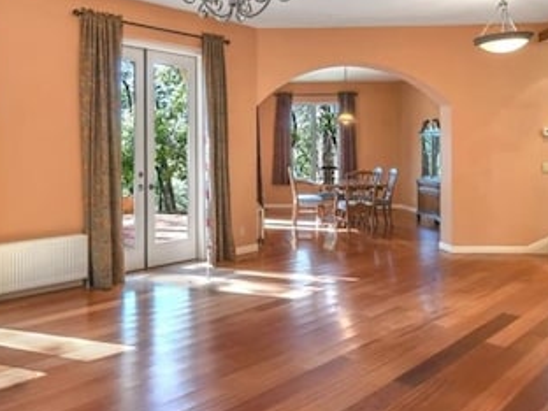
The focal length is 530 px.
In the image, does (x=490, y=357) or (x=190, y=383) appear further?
(x=490, y=357)

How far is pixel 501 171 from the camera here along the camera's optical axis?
769 centimetres

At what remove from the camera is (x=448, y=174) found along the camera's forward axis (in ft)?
25.5

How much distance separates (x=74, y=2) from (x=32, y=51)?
2.41 ft

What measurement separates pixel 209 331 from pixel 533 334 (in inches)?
95.1

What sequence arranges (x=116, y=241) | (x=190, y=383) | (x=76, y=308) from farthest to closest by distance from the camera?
(x=116, y=241) → (x=76, y=308) → (x=190, y=383)

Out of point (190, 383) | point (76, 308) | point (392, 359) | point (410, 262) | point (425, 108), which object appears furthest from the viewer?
point (425, 108)

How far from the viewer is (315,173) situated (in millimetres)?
12754

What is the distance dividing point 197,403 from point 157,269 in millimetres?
3278

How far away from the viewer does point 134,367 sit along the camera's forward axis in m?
3.39

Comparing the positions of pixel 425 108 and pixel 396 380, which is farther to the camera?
pixel 425 108

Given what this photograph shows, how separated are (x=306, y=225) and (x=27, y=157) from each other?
6.19m

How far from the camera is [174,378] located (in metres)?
3.29

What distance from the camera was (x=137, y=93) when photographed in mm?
5751

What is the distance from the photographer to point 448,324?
463cm

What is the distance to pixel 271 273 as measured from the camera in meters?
6.22

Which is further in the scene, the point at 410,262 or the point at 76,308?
the point at 410,262

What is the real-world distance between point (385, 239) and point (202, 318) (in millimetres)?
4925

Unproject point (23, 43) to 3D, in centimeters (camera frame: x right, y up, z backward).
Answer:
(-234, 151, -450)

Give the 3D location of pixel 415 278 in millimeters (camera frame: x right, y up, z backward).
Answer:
(1461, -756, -6193)

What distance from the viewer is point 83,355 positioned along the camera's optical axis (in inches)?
139

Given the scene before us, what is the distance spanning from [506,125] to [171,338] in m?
5.66

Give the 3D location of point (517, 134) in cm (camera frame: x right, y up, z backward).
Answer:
(314, 98, -764)
